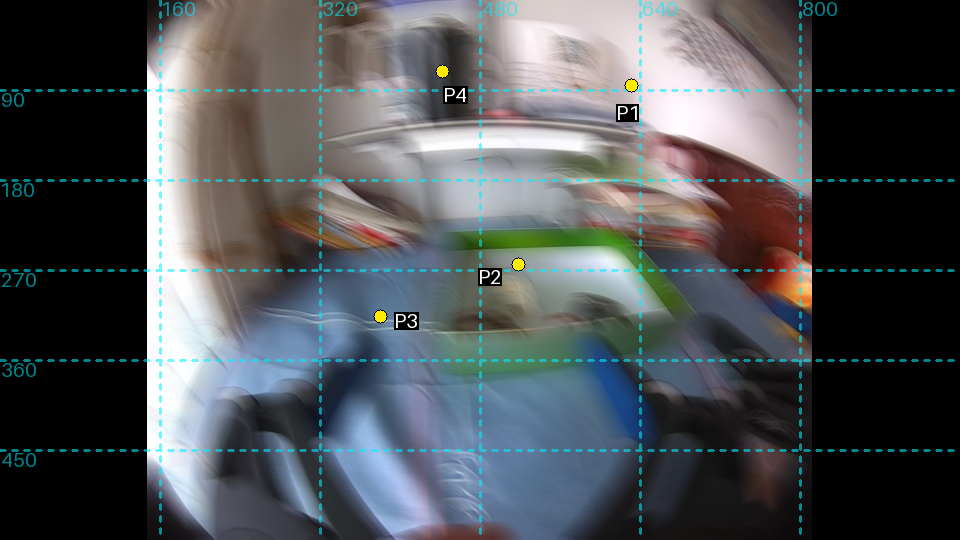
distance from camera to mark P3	13.7 inches.
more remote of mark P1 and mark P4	Mark P1.
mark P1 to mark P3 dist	31.1 inches.
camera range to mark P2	16.4 inches.
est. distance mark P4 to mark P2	12.6 inches.
